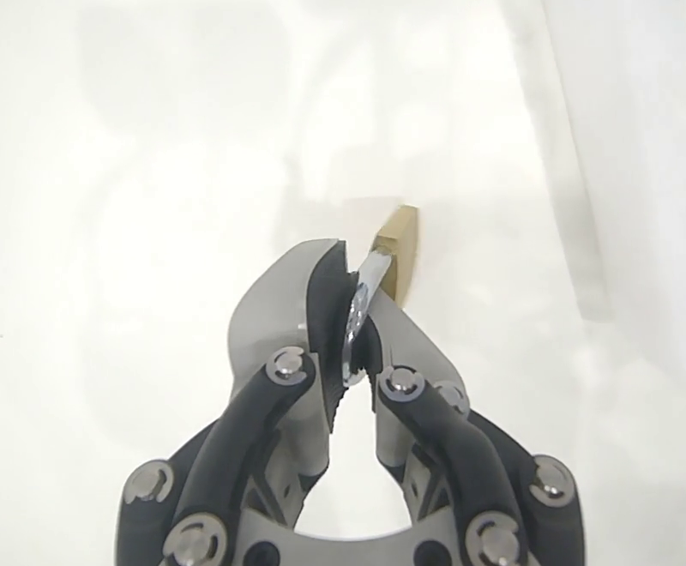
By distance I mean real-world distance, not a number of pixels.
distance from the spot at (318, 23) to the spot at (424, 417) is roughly 12 cm
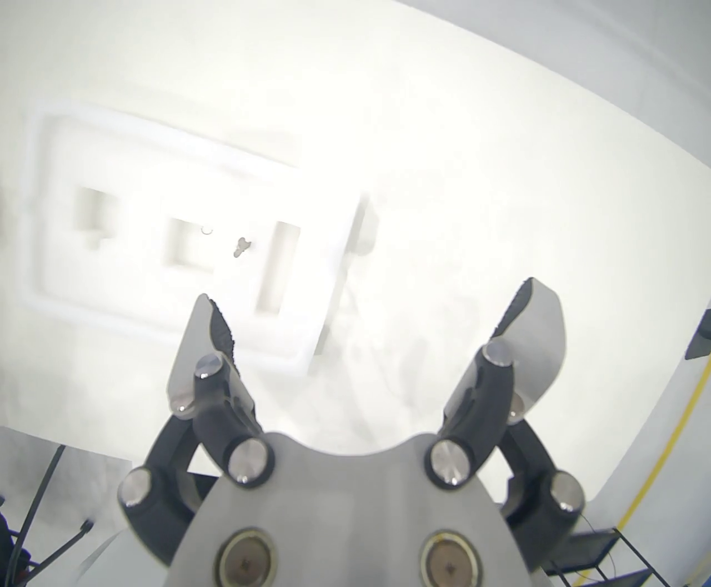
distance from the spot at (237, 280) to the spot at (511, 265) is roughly 31 cm
